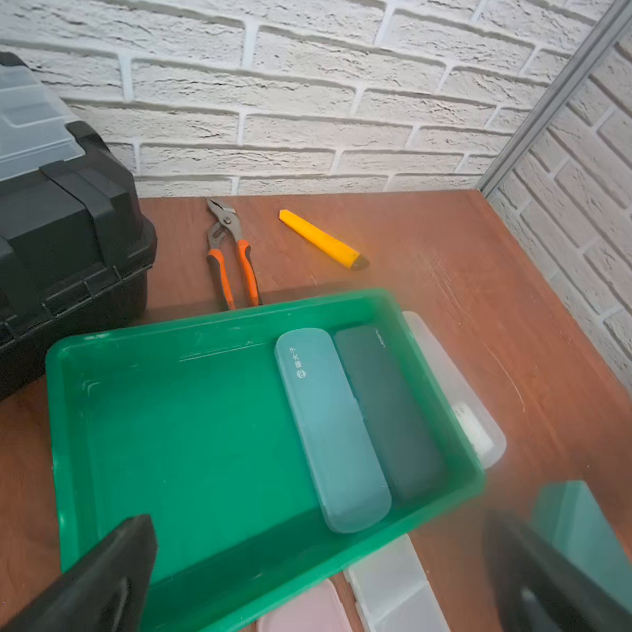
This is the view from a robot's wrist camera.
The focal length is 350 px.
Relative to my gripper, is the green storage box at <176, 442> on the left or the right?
Left.

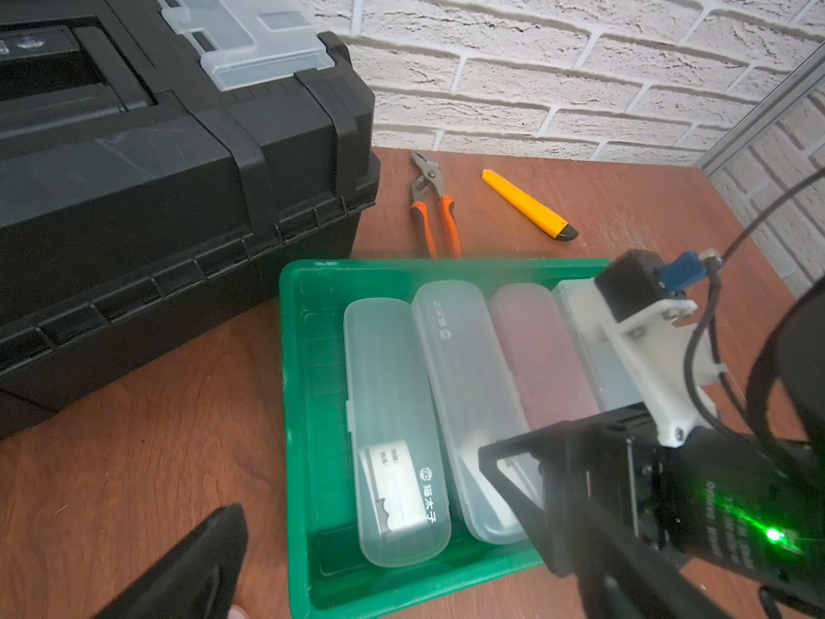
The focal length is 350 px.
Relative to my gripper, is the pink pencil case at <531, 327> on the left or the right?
Right.

